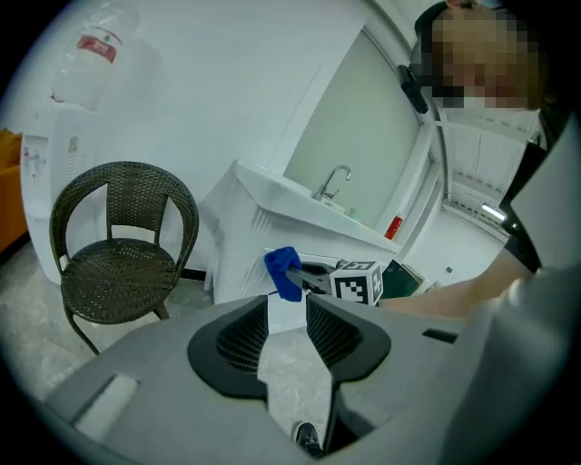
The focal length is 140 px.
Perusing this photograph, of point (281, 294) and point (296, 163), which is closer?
point (281, 294)

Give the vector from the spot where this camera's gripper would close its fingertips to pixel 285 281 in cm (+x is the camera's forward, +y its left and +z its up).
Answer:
(20.7, 1.8, -7.2)

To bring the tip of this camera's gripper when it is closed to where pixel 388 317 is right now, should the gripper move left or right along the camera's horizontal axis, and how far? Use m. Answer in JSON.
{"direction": "right", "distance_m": 0.050}

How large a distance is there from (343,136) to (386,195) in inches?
43.50

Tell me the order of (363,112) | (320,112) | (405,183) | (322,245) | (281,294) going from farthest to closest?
(405,183)
(363,112)
(320,112)
(322,245)
(281,294)

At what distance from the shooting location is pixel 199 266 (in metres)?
0.793

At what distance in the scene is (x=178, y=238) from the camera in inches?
25.46

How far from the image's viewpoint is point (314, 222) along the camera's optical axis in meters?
0.289

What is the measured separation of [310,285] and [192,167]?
2.315 feet

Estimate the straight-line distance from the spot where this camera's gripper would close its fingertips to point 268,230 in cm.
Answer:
19.0

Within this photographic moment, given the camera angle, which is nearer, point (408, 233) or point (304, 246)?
point (304, 246)

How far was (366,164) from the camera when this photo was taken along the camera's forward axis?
3.799 feet

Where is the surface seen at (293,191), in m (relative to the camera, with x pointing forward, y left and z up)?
(0.232, -0.007, 0.066)

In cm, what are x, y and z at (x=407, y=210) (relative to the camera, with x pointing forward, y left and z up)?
(215.7, -227.1, 36.7)

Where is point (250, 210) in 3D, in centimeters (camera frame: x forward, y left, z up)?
(27.5, 8.2, 3.9)

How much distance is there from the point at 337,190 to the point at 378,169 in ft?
2.138

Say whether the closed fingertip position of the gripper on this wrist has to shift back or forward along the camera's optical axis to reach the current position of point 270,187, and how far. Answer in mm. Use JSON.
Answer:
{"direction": "forward", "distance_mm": 106}

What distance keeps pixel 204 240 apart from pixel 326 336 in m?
0.837

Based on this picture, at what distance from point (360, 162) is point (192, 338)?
4.746 feet

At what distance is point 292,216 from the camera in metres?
0.256

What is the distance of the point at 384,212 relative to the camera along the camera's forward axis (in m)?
1.719

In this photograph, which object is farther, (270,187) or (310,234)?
(310,234)

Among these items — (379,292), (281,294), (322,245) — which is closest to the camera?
(379,292)

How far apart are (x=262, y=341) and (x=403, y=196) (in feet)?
7.299

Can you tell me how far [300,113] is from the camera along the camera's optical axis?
616 mm

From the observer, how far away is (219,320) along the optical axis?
0.217ft

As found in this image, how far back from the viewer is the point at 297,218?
0.263 metres
